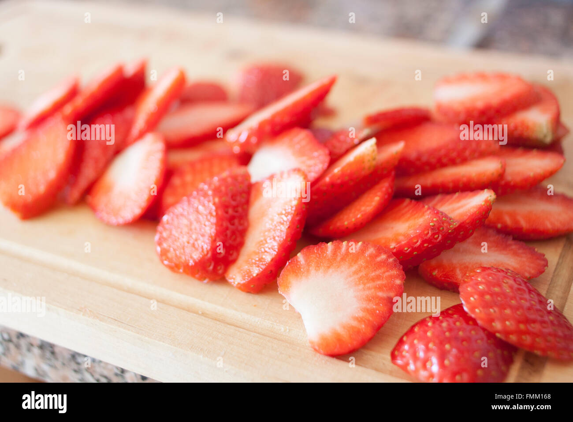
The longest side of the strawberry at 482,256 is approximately 3.5 centimeters.
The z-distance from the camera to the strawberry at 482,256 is 23.5 centimeters.
